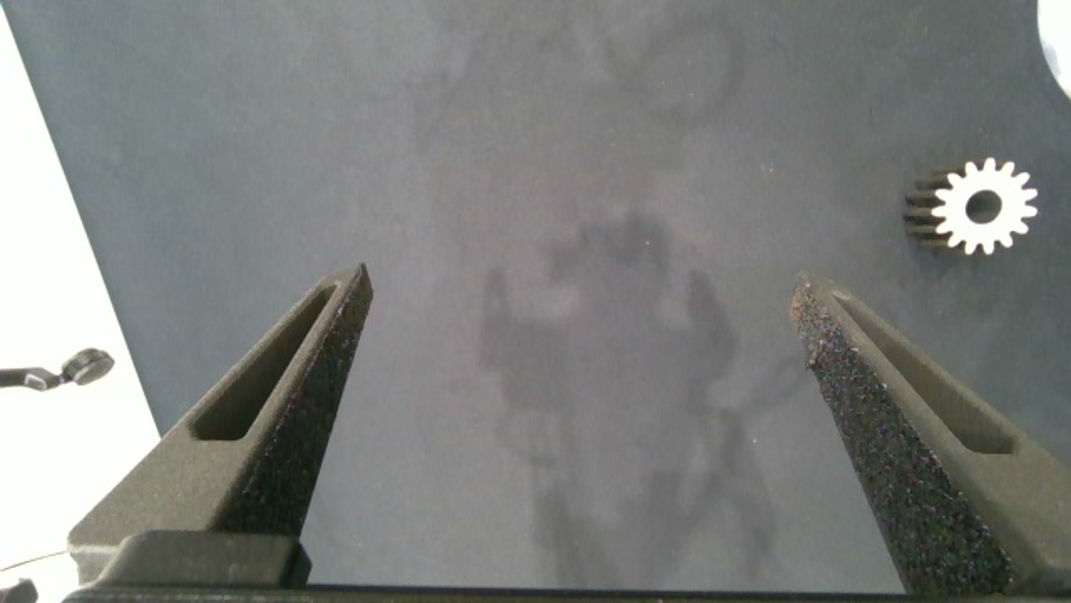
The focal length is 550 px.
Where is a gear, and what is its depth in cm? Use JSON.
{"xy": [942, 218], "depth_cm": 24.4}
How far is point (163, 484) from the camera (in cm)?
6.9
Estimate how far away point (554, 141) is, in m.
0.283
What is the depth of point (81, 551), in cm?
6.2
